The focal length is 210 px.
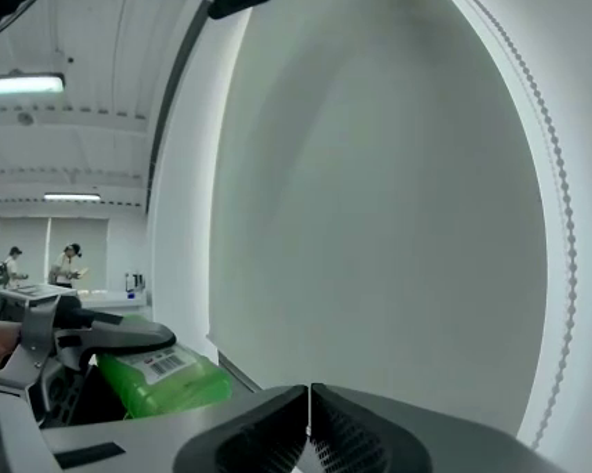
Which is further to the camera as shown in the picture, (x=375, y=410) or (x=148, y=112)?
(x=148, y=112)

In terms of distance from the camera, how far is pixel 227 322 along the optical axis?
490 millimetres

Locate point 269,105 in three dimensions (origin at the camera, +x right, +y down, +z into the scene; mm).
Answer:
(-62, -301, 457)

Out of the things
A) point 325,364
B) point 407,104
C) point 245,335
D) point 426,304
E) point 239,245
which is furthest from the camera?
point 239,245

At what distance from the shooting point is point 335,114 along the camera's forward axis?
280 mm

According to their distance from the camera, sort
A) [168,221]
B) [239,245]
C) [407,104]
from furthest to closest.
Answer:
[168,221] → [239,245] → [407,104]

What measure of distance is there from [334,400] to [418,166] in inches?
7.96

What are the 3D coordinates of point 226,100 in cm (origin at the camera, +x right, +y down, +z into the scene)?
(-28.6, -57.1, 80.3)

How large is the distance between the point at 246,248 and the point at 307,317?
22.9 cm

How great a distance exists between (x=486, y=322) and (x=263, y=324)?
0.331 metres

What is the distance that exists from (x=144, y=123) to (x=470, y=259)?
3.376m

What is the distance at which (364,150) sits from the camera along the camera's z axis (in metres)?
0.233

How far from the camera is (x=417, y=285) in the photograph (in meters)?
0.163

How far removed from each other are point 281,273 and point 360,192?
6.83 inches

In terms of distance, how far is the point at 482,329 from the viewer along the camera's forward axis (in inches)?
4.46

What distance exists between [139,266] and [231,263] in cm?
568.7

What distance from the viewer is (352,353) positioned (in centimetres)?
20.0

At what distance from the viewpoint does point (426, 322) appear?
149 mm

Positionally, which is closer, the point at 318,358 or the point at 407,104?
the point at 407,104

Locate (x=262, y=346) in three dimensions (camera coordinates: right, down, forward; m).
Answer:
(-0.065, 0.201, 0.347)

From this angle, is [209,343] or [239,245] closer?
[239,245]

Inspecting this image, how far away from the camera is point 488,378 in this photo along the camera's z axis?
0.097 m

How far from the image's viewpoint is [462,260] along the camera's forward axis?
137 millimetres
